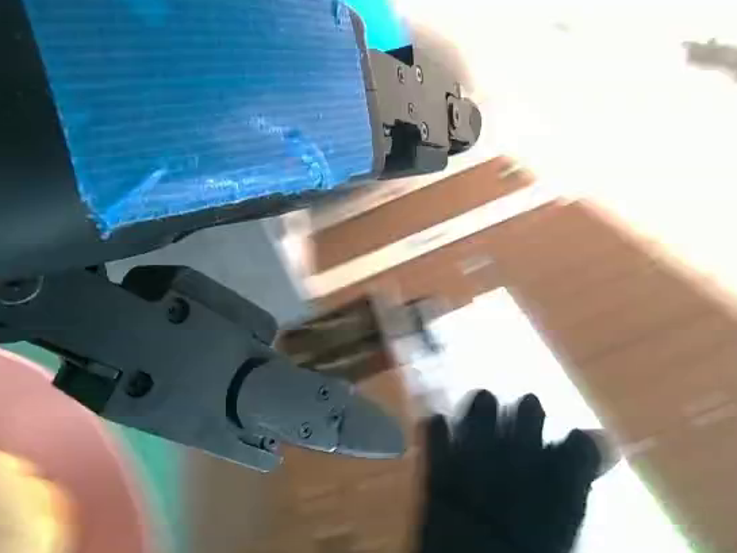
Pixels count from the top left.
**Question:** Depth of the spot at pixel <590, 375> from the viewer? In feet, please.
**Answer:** 8.6

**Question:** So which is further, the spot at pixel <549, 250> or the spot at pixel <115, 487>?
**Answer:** spot at pixel <549, 250>

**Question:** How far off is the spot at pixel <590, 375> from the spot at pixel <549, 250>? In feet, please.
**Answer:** 3.5

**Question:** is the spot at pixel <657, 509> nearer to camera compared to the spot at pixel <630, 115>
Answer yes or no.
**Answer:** Yes.

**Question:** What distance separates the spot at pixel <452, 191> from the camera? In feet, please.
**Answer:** 14.8

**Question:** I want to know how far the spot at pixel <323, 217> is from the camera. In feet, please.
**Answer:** 16.6

